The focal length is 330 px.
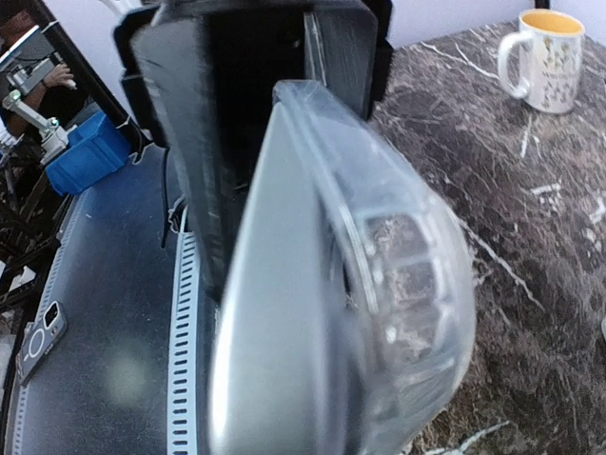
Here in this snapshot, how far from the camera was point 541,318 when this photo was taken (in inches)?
8.53

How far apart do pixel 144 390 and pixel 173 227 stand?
23.5 centimetres

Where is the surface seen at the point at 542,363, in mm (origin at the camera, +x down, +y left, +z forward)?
(107, -192, 196)

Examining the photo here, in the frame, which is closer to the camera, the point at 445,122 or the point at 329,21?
the point at 329,21

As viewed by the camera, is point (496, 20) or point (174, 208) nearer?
point (174, 208)

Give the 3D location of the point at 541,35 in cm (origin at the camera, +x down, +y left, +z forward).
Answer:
(-21.8, -27.5, 25.9)

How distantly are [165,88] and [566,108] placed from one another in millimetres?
469

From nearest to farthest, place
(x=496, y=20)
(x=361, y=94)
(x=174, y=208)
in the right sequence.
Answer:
1. (x=361, y=94)
2. (x=174, y=208)
3. (x=496, y=20)

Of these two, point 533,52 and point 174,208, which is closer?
point 533,52

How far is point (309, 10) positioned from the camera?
0.084 m

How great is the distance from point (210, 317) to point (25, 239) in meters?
3.480

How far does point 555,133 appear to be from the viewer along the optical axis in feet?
1.029

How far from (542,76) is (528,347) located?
0.316 m

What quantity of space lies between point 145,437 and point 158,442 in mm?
21

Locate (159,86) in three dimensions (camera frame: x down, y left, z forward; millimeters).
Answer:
(-36, 36, 72)

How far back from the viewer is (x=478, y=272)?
26.4 centimetres

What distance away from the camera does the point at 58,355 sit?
14.95 inches

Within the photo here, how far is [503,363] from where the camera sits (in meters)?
0.210

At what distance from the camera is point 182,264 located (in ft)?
1.302

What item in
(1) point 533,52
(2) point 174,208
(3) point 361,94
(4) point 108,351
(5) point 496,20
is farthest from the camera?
(5) point 496,20

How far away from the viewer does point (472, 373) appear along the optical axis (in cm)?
21.7

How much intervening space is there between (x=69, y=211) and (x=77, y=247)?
0.604ft

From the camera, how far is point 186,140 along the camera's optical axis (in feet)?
0.237
